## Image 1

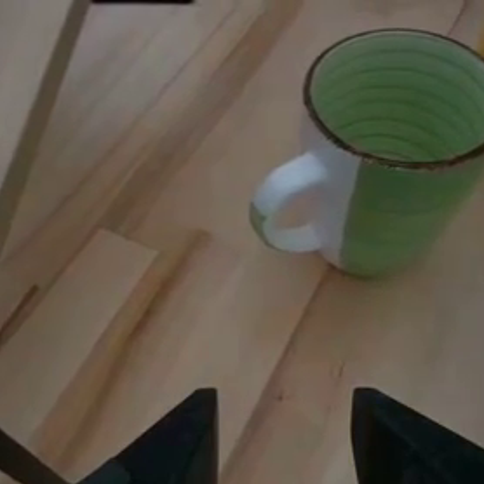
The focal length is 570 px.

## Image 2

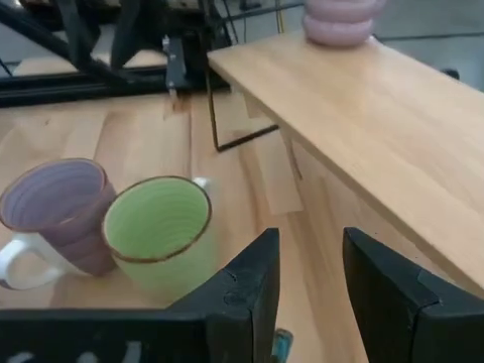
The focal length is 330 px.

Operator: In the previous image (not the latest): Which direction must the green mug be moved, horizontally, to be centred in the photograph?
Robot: Left.
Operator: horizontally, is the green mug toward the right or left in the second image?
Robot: Left.
